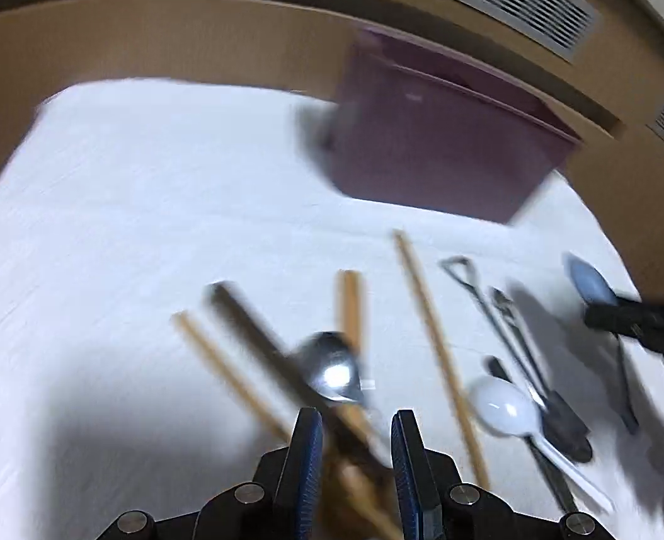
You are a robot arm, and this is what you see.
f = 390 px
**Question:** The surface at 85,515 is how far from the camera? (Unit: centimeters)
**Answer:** About 10.7 cm.

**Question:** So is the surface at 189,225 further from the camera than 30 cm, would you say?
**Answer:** no

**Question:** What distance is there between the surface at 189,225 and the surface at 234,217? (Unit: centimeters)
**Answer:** It comes to 2.8 cm.

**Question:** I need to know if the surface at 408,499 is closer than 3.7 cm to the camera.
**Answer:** no

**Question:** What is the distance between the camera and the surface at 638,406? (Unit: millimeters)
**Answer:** That's 234 mm.

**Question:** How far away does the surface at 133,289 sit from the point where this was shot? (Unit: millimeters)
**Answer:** Roughly 180 mm from the viewpoint.

